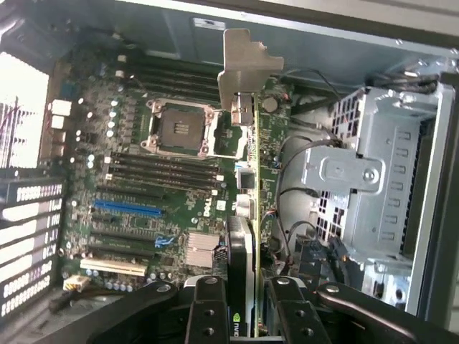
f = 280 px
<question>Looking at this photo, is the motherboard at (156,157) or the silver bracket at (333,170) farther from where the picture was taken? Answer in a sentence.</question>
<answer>Of the motherboard at (156,157) and the silver bracket at (333,170), the one with the larger depth is the motherboard.</answer>
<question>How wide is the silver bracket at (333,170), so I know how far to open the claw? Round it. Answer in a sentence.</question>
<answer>Measured across, the silver bracket at (333,170) comes to 5 centimeters.</answer>
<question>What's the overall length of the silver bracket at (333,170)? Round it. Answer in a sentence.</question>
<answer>Along its longest axis, the silver bracket at (333,170) measures 9 centimeters.</answer>
